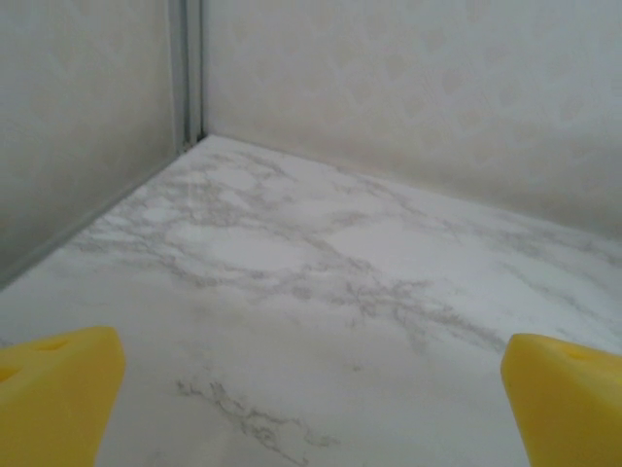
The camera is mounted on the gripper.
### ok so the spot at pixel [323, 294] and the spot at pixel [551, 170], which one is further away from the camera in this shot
the spot at pixel [551, 170]

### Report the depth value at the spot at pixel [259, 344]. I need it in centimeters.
about 25.2 centimetres

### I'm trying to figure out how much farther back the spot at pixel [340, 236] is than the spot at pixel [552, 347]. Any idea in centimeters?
about 28.1 centimetres

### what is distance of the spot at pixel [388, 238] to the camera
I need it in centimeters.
about 37.0 centimetres

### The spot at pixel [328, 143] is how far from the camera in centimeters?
about 50.2 centimetres

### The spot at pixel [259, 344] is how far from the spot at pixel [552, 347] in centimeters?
about 19.7 centimetres

